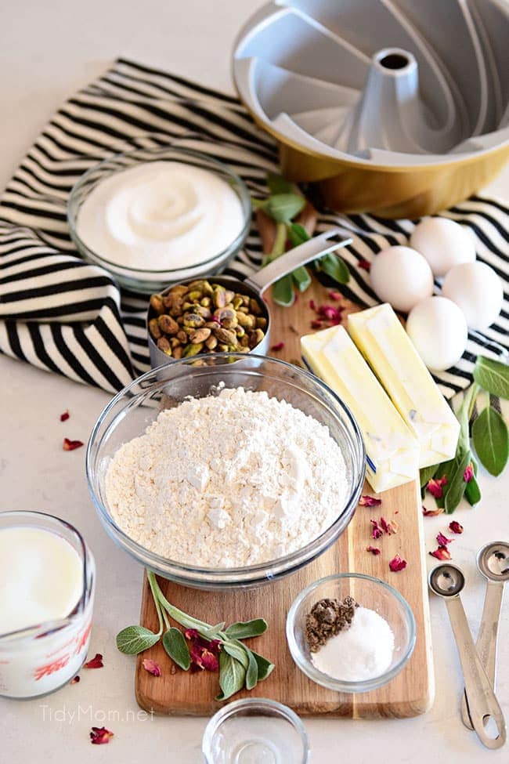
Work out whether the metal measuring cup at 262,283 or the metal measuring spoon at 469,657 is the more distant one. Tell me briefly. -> I'd go with the metal measuring cup.
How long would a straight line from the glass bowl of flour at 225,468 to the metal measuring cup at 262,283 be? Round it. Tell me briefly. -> About 0.19 m apart.
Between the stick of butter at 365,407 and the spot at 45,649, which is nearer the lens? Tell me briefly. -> That would be the spot at 45,649.
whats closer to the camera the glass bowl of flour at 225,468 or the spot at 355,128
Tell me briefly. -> I'd say the glass bowl of flour at 225,468.
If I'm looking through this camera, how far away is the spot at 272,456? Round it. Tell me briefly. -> Estimated at 0.86 m.
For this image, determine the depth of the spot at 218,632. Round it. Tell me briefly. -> 0.85 m, roughly.
